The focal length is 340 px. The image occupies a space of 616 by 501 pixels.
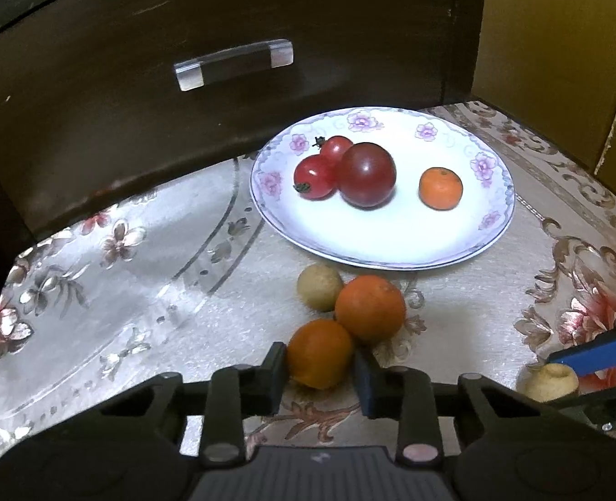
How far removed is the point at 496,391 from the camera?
78 millimetres

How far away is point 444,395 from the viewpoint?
89 mm

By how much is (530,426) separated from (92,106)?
0.999 ft

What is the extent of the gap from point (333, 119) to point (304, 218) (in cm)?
11.1

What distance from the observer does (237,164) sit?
278 mm

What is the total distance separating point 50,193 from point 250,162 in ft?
0.60

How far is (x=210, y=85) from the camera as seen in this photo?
241mm

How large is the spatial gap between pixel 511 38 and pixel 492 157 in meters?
0.69

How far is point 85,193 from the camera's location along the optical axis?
24.9 centimetres

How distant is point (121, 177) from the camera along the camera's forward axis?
258 millimetres

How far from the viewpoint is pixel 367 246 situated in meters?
0.21

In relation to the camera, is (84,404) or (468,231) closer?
(84,404)

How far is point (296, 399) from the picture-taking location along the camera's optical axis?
154mm

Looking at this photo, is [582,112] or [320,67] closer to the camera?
[320,67]

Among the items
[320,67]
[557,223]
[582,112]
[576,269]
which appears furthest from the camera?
[582,112]

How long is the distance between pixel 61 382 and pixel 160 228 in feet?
0.44

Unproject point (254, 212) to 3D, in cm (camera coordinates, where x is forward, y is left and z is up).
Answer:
(24.7, 3.9, 2.8)

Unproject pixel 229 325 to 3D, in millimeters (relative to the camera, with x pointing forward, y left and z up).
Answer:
(185, 45, -42)

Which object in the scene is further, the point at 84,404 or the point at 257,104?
the point at 257,104

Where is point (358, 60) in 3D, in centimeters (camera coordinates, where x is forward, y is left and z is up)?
(27.5, -4.5, 17.5)

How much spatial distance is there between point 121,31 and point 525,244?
328mm

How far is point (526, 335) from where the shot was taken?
162 millimetres

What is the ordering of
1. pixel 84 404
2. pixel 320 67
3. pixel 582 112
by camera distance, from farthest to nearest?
pixel 582 112
pixel 320 67
pixel 84 404
